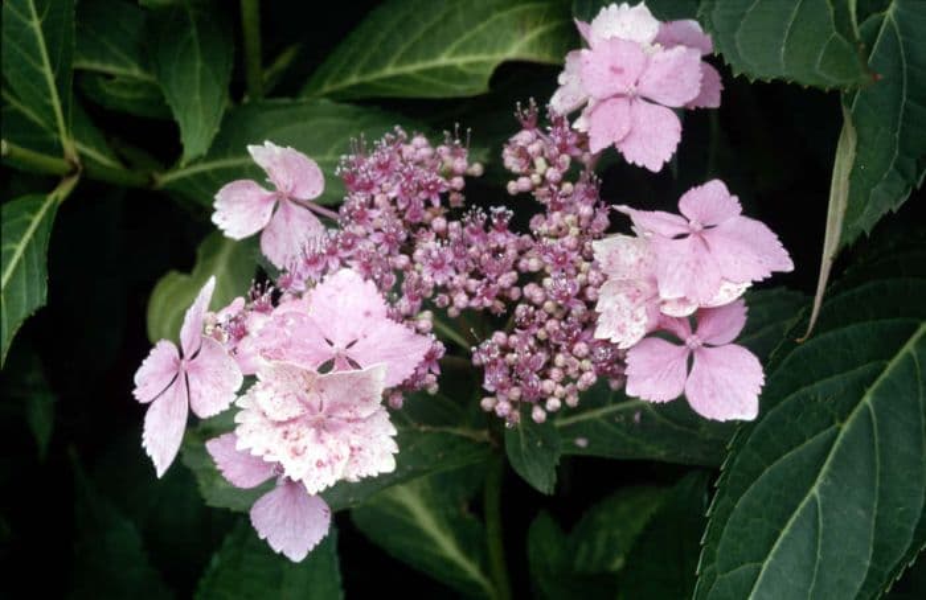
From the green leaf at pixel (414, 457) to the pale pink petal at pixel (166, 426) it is 0.069 m.
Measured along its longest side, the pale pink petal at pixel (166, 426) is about 0.020 m.
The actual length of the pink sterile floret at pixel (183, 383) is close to 0.039 m.
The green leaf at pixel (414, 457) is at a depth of 0.393 m.
